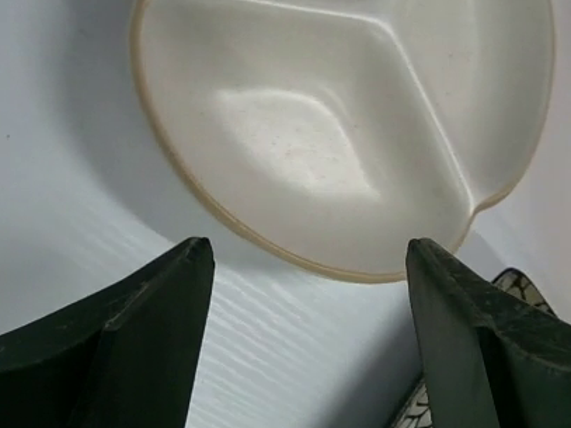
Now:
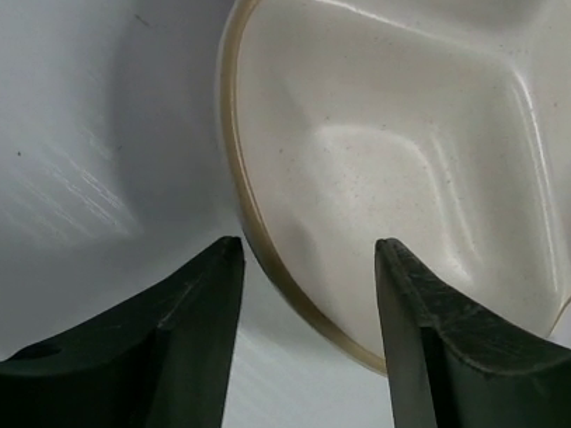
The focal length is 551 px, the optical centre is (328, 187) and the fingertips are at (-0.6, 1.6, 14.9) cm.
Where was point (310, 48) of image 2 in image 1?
[205, 32]
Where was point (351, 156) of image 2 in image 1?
[263, 113]
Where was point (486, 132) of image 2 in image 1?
[372, 82]
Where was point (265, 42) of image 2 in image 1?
[163, 32]
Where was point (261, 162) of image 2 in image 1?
[182, 125]
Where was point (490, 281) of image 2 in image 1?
[406, 203]
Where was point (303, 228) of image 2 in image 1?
[232, 173]
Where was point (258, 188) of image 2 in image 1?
[184, 148]
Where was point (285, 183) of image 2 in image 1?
[208, 139]
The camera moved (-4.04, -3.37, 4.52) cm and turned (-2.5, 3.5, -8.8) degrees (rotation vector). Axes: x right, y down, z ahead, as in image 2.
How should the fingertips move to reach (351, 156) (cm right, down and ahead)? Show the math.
Match in image 1: (263, 113)
Lens distortion: small
Without the rotation = (263, 113) rotated by (2.5, -3.5, 8.8) degrees = (242, 76)
Disparity in x = 242 - 351 = -109 px
Pixels from centre = 242 - 328 = -86 px
Depth = (focal length * move right - pixels from centre * move ahead) / disparity = (551 * (-4.04) - (-86) * 4.52) / (-109) = (-2226.04 - (-388.72)) / (-109) = -1837.32 / (-109) = 16.9 cm
Right of the camera = (x - centre x) * depth / focal length = (351 - 328) * 16.9 / 551 = 0.7 cm
Down from the camera = (y - centre y) * depth / focal length = (156 - 187) * 16.9 / 551 = -1.0 cm
Offset = (right, down, depth) - fingertips = (0.7, -1.0, 16.9) - (-0.6, 1.6, 14.9) = (1.3, -2.6, 2.0) cm
Between the fingers? no
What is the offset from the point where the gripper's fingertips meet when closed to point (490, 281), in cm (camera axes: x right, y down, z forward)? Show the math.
Match in image 1: (406, 203)
Lens distortion: small
Without the rotation = (406, 203) rotated by (2.5, -3.5, 8.8) degrees = (371, 188)
Disparity in x = 371 - 490 = -119 px
Pixels from centre = 371 - 328 = 43 px
Depth = (focal length * move right - pixels from centre * move ahead) / disparity = (551 * (-4.04) - 43 * 4.52) / (-119) = (-2226.04 - 194.36) / (-119) = -2420.4 / (-119) = 20.3 cm
Right of the camera = (x - centre x) * depth / focal length = (490 - 328) * 20.3 / 551 = 6.0 cm
Down from the camera = (y - centre y) * depth / focal length = (281 - 187) * 20.3 / 551 = 3.5 cm
Offset = (right, down, depth) - fingertips = (6.0, 3.5, 20.3) - (-0.6, 1.6, 14.9) = (6.6, 1.9, 5.4) cm
Between the fingers? no
